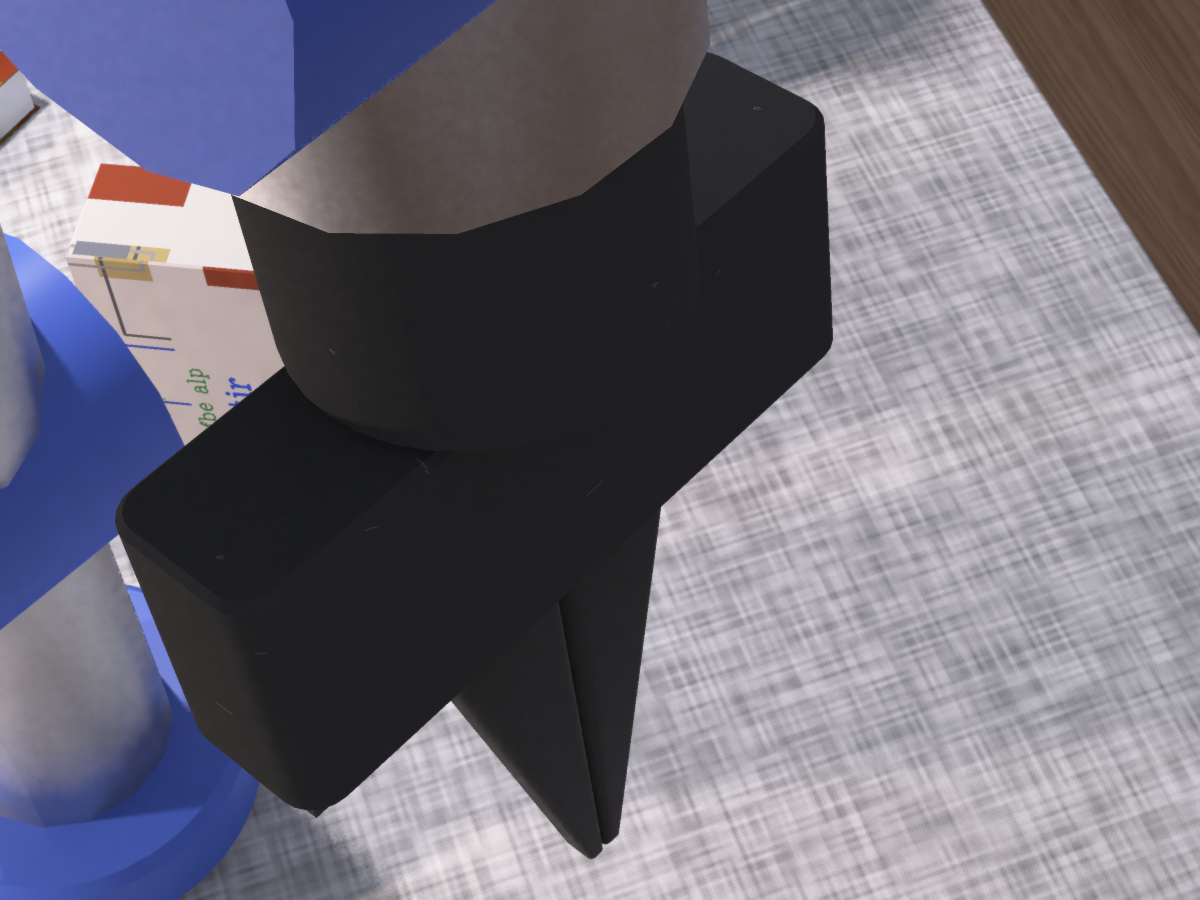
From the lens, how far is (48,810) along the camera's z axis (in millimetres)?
822

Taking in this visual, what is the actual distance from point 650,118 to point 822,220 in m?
0.098

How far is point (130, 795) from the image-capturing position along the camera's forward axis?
836 mm

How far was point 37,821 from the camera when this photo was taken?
0.828m

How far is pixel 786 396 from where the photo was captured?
3.181 feet

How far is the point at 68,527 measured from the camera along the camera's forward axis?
70.2 cm

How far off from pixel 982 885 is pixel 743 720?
0.350 feet

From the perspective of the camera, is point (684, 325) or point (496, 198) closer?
point (496, 198)

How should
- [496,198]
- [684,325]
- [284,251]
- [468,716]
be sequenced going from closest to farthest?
[496,198], [284,251], [684,325], [468,716]

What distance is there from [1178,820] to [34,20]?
2.131 ft

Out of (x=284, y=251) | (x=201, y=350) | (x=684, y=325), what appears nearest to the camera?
(x=284, y=251)

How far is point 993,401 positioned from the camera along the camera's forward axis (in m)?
0.963

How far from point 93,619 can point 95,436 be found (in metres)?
0.089

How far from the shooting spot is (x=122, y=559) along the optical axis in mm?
938

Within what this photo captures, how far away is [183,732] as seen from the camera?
2.791 feet

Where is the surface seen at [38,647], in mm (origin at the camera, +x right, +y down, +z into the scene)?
(-176, 62, 747)

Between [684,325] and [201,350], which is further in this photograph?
[201,350]

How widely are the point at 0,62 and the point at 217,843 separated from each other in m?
0.404

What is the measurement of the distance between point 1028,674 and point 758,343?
504 millimetres

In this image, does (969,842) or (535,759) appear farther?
(969,842)

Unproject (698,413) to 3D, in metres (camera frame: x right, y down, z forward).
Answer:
(0.017, -0.006, 0.408)

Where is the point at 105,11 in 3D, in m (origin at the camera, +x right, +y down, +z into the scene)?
(-0.057, -0.050, 0.273)

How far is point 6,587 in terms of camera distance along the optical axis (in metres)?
0.694
